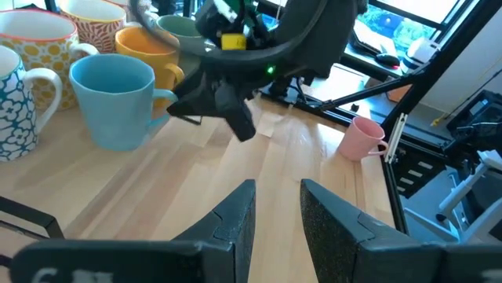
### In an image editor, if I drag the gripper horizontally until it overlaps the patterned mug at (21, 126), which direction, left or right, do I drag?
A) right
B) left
B

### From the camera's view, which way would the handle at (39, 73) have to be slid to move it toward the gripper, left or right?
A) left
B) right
B

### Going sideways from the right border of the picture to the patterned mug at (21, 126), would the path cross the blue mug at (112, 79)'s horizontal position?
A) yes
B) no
A

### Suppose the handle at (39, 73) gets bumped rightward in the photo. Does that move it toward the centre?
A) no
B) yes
B

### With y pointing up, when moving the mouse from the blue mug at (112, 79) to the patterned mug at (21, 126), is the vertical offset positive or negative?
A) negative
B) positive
A

